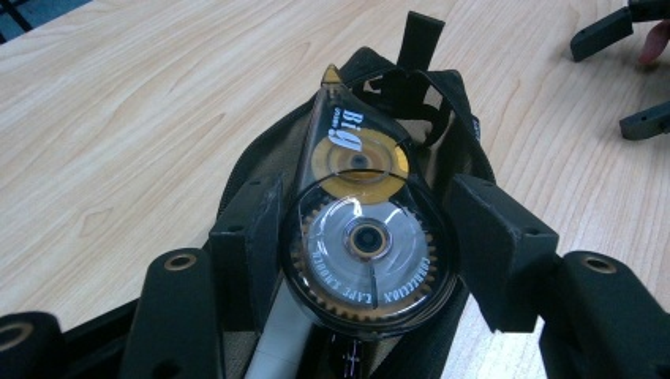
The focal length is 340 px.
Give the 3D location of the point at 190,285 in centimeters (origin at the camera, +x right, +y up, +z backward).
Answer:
(-2.6, -1.8, -6.3)

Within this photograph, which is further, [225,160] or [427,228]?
[225,160]

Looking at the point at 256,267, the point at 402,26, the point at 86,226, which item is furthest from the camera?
the point at 402,26

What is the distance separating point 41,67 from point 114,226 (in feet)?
0.537

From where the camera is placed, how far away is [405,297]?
87 mm

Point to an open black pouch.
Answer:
(261,155)

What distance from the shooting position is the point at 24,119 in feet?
0.756

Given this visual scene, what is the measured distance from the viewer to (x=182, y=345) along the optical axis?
5.0 centimetres

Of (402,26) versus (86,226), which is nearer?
(86,226)

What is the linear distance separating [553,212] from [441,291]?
0.156 metres

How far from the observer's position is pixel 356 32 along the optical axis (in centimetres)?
29.0

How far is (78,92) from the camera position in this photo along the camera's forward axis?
0.805 feet

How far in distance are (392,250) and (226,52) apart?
9.51 inches

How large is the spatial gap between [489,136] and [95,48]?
308 millimetres

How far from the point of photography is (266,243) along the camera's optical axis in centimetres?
8.4

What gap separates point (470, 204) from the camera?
9.1 centimetres

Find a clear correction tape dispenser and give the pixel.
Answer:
(364, 253)

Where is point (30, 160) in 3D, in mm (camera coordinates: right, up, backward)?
(-191, 18, -214)

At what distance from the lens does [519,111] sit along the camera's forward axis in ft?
0.813
